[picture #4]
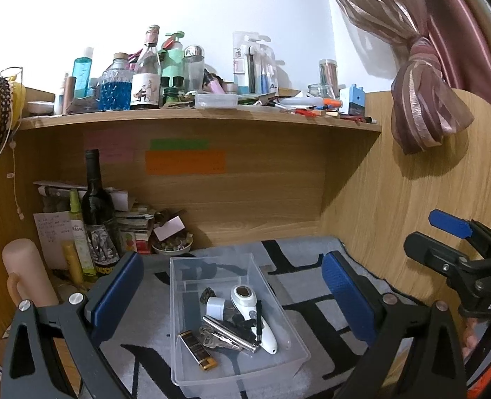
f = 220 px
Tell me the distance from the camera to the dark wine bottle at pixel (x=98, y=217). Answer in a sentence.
Its depth is about 323 mm.
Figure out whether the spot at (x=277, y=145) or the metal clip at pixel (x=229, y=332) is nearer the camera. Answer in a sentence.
I'd say the metal clip at pixel (x=229, y=332).
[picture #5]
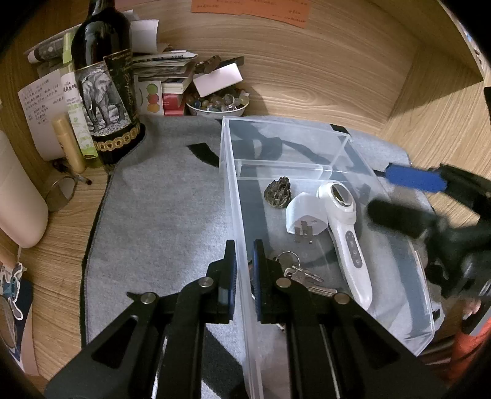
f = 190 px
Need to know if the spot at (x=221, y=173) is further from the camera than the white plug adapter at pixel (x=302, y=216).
yes
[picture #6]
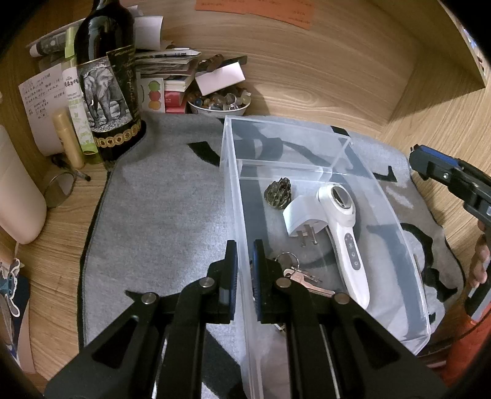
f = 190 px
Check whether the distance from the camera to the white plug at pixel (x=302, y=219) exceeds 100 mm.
yes
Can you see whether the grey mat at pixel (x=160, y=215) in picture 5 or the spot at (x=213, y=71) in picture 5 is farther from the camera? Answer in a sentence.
The spot at (x=213, y=71) in picture 5 is further away.
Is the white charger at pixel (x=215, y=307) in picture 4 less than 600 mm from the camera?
yes
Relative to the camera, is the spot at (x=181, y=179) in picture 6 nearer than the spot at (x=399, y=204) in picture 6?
yes
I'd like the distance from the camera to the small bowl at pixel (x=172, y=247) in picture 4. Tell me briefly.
About 478 mm from the camera.
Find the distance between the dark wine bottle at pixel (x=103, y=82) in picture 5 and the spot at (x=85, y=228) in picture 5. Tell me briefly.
About 163 mm, straight-line.
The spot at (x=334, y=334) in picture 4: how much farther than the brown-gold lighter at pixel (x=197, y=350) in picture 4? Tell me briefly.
Roughly 46 mm farther from the camera.
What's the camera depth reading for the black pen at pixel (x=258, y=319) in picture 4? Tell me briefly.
Maybe 314 mm.
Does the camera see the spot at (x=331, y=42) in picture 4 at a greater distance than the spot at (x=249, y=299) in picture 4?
yes
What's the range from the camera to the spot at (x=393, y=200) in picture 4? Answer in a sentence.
The spot at (x=393, y=200) in picture 4 sits about 395 mm away.
